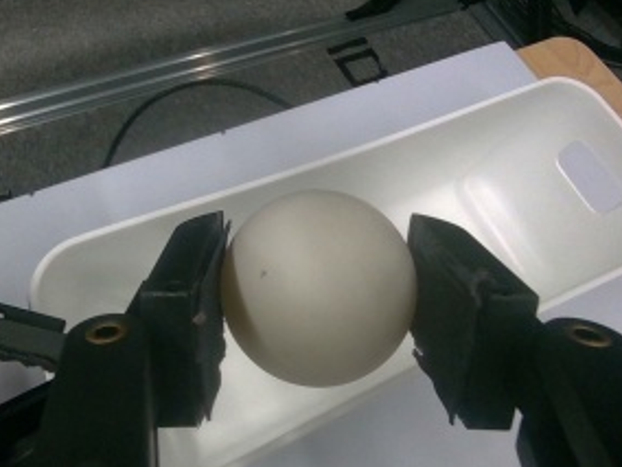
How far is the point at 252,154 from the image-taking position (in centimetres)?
31.8

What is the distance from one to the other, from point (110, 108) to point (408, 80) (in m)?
0.964

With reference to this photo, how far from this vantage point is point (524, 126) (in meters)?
0.280

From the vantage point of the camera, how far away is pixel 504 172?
312 mm

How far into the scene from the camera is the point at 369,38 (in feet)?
4.314

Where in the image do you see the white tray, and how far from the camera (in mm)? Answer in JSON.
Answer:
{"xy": [504, 172], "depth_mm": 312}

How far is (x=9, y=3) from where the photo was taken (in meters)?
1.183

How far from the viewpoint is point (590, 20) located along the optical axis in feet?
4.628

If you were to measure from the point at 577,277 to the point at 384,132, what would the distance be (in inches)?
5.94

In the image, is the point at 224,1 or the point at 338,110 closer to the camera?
the point at 338,110

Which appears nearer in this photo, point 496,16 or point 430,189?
point 430,189

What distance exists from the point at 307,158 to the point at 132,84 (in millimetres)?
966

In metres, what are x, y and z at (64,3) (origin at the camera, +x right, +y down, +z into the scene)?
(-0.662, -0.619, 1.210)

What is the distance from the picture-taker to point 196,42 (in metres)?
1.227

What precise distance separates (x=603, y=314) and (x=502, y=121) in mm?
143

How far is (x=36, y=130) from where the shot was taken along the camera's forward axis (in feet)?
3.501

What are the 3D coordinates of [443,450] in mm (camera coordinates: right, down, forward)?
(70, 115, 261)

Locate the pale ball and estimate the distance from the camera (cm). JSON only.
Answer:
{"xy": [316, 288], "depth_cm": 8.0}
